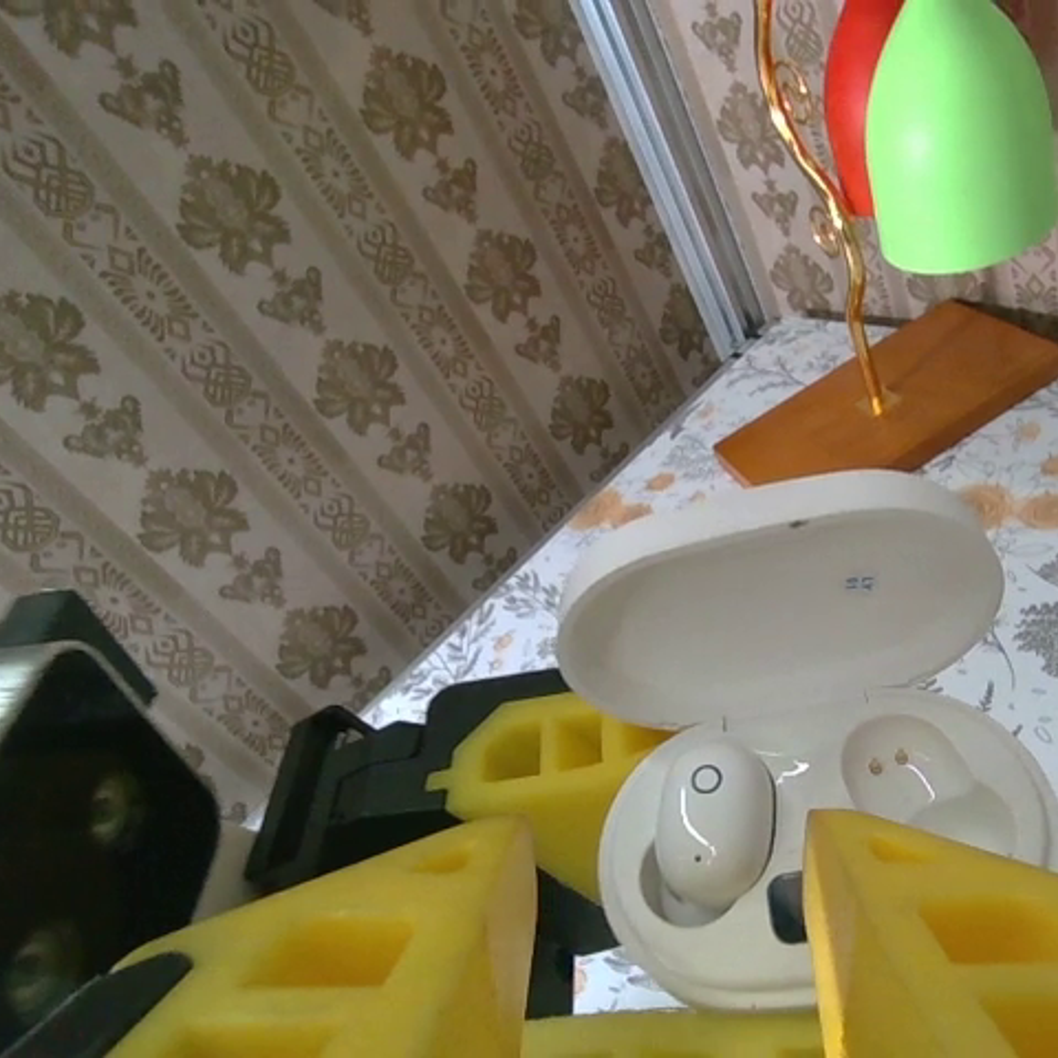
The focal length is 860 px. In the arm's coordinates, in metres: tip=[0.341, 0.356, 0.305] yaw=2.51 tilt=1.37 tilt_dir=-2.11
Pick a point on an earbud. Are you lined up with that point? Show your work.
Earbud: pixel (713, 838)
Going straight down, the gripper lands at: (725, 928)
Offset right in the picture ≈ 0.001 m
Offset up in the picture ≈ 0.009 m
Picture right, in the arm's axes = (cos(yaw), sin(yaw)) = (cos(2.51), sin(2.51)) = (-0.807, 0.590)
Picture up, in the arm's axes = (-sin(yaw), cos(yaw)) = (-0.590, -0.807)
Move = offset right × picture right + offset up × picture up = 0.001 × (-0.807, 0.590) + 0.009 × (-0.590, -0.807) = (-0.006, -0.007) m
Target = tip + move = (0.341, 0.356) + (-0.006, -0.007) = (0.335, 0.349) m
Length of the move = √((-0.006)² + (-0.007)²) = 0.009 m
Lined up (within 0.02 m)? 0.009 < 0.02, so yes
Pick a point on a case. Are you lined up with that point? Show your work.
Case: pixel (776, 616)
Going straight down, the gripper lands at: (725, 928)
Offset right in the picture ≈ 0.015 m
Offset up in the picture ≈ 0.035 m
Picture right, in the arm's axes = (cos(yaw), sin(yaw)) = (cos(2.51), sin(2.51)) = (-0.807, 0.590)
Picture up, in the arm's axes = (-sin(yaw), cos(yaw)) = (-0.590, -0.807)
Move = offset right × picture right + offset up × picture up = 0.015 × (-0.807, 0.590) + 0.035 × (-0.590, -0.807) = (-0.033, -0.019) m
Target = tip + move = (0.341, 0.356) + (-0.033, -0.019) = (0.308, 0.337) m
Length of the move = √((-0.033)² + (-0.019)²) = 0.038 m
Lined up (within 0.02 m)? 0.038 ≥ 0.02, so no
